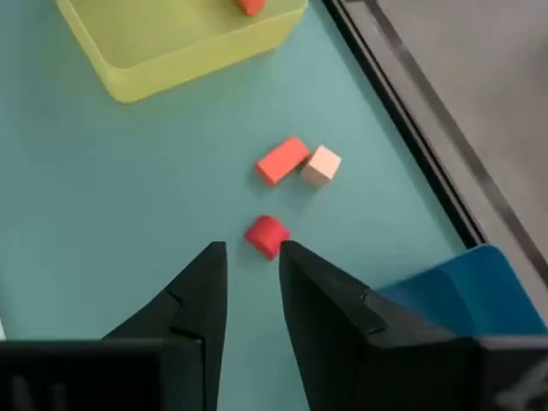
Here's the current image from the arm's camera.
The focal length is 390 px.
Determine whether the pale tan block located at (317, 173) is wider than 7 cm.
nope
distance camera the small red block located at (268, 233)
38.2 cm
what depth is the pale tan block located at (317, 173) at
41.5 cm
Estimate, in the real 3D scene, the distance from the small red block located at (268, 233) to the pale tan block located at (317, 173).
9.0 cm
